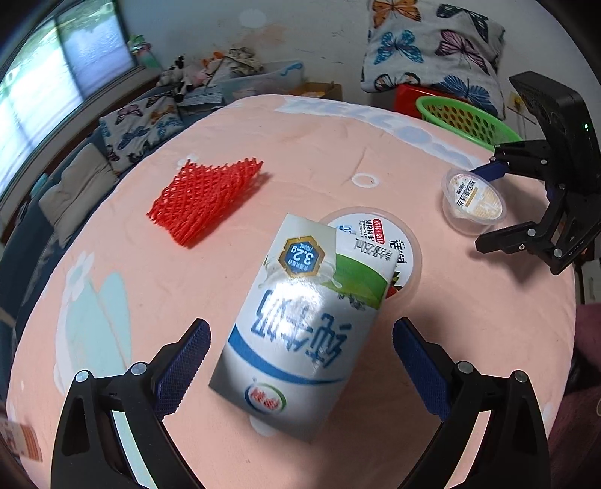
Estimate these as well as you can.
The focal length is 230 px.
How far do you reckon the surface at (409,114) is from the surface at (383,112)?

Approx. 463 millimeters.

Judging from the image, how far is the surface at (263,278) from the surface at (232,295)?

Approx. 75 millimeters.

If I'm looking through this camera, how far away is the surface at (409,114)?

Approx. 634 millimeters.

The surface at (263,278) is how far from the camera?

Approx. 115 millimeters.

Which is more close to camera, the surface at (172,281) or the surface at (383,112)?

The surface at (172,281).

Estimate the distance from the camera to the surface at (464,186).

Approx. 166 millimeters.

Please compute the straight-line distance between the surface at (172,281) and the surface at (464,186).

Approx. 287 millimeters.

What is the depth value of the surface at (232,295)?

Approx. 178 millimeters.

